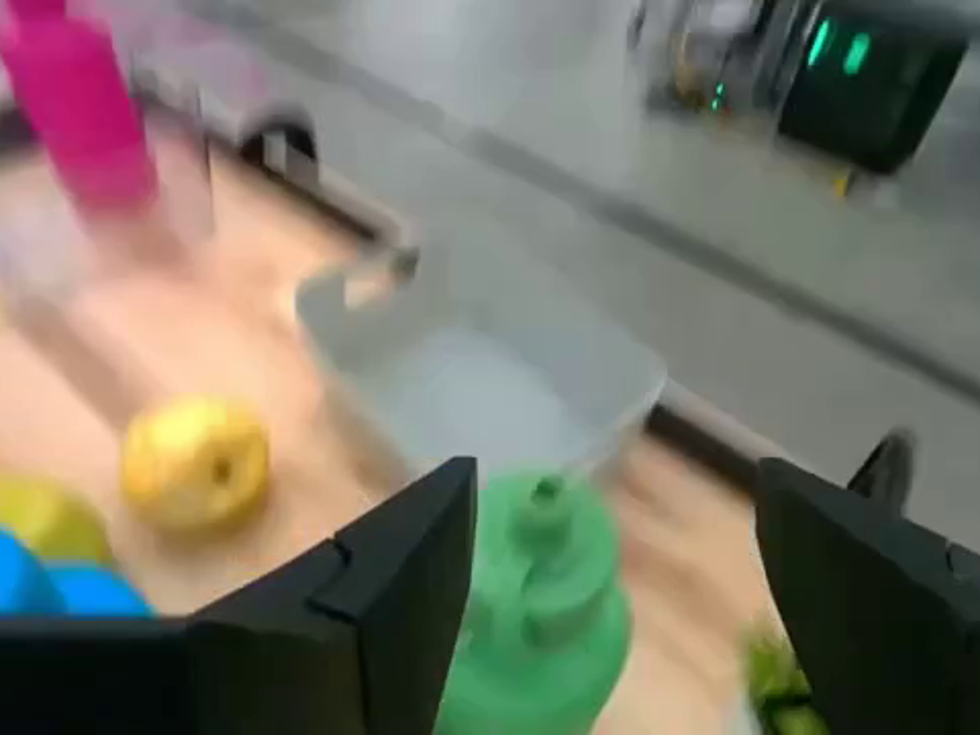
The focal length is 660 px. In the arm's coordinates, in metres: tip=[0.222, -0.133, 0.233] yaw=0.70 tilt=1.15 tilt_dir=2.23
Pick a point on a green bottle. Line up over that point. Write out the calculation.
Green bottle: pixel (537, 595)
Where the gripper would land: (558, 686)
Gap right in the image: about -0.007 m
Gap up in the image: about 0.015 m
Image right, in the arm's axes = (cos(yaw), sin(yaw)) = (cos(0.70), sin(0.70)) = (0.765, 0.644)
Image up, in the arm's axes = (-sin(yaw), cos(yaw)) = (-0.644, 0.765)
Move = gap right * image right + gap up * image up = -0.007 * (0.765, 0.644) + 0.015 * (-0.644, 0.765) = (-0.015, 0.007) m
New position = tip + move = (0.222, -0.133) + (-0.015, 0.007) = (0.207, -0.126) m
Length of the move = sqrt((-0.015)^2 + 0.007^2) = 0.017 m
Lined up already (within 0.02 m)? 0.017 < 0.02, so yes
